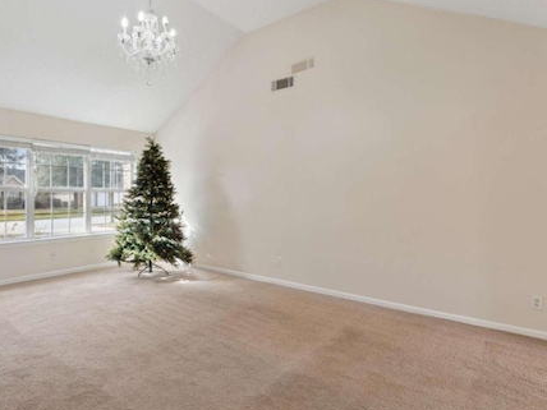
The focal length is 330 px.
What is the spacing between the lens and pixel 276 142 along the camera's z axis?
16.6 ft

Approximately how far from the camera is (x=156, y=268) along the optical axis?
5.59m

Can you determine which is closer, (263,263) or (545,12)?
(545,12)

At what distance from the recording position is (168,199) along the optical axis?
17.3ft

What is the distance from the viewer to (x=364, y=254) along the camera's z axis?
4446 millimetres

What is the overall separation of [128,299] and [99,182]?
2678 mm

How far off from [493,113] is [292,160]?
2.28 m

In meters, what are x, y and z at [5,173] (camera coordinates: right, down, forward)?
(-3.95, -0.48, 4.30)

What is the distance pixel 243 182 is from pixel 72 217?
301 cm

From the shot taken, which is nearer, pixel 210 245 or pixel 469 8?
pixel 469 8

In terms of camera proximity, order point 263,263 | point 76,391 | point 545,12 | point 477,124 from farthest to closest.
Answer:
1. point 263,263
2. point 477,124
3. point 545,12
4. point 76,391

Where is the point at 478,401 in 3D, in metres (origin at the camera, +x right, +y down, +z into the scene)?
(1.31, 1.29, 2.49)

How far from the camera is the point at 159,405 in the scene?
2052 mm

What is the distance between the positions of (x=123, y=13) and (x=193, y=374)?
408 cm

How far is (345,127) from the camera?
14.9 feet

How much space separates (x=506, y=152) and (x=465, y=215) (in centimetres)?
71

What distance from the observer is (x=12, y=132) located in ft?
14.0

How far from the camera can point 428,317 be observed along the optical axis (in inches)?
160

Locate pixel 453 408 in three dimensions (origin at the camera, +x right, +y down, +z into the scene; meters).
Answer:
(1.10, 1.29, 2.37)

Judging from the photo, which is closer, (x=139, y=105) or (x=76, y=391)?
(x=76, y=391)

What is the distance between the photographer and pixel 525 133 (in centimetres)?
365

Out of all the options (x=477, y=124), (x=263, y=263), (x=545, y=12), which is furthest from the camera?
(x=263, y=263)

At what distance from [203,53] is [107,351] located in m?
4.49
